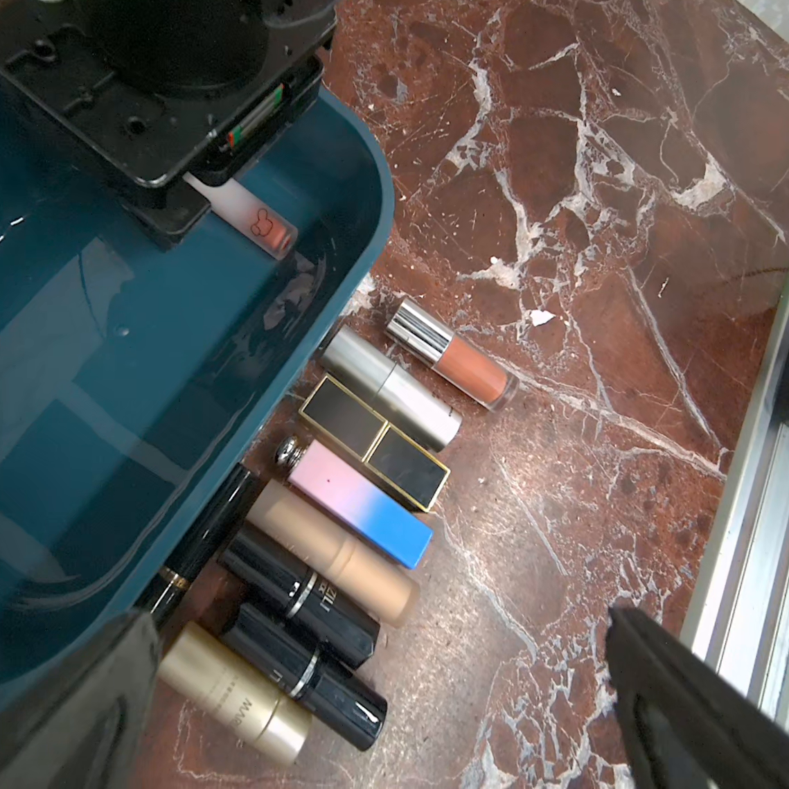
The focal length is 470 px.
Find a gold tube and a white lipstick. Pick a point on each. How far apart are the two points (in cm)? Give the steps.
Gold tube: at (240, 706), depth: about 18.2 cm
White lipstick: at (253, 218), depth: about 24.1 cm
Offset in the image plane: about 19.7 cm
Depth offset = 24.1 - 18.2 = 5.9 cm
Distance = sqrt(offset in the image plane^2 + depth offset^2) = sqrt(19.7^2 + 5.9^2) = 20.6 cm
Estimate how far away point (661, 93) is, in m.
0.370
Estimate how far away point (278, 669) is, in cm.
18.9
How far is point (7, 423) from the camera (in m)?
0.200
